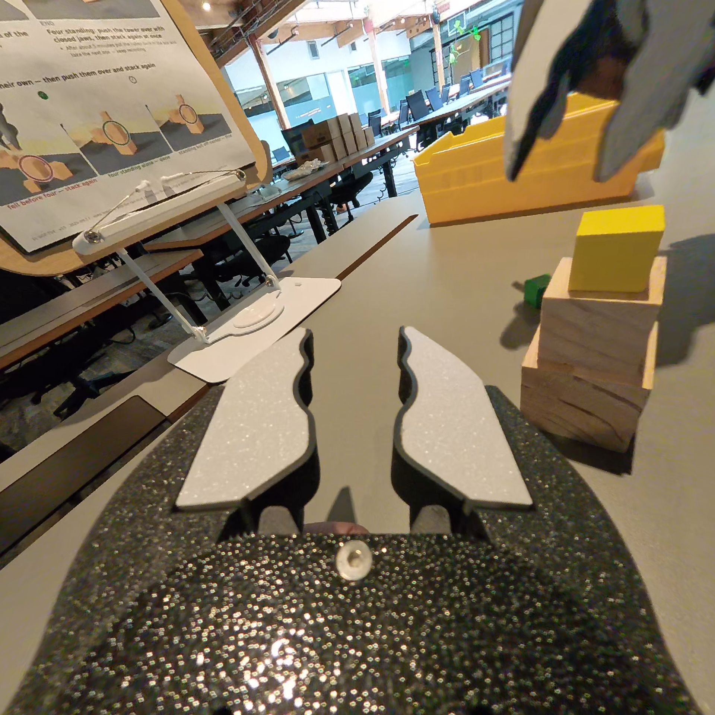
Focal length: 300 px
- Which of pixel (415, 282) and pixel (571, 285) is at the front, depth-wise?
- pixel (571, 285)
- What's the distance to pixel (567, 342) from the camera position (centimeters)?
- approx. 14.1 cm
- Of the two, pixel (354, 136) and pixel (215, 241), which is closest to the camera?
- pixel (215, 241)
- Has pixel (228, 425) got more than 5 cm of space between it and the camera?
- yes
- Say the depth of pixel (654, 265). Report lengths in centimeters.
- approx. 12.8 cm
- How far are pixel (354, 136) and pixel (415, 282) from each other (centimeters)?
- approx. 276.1 cm
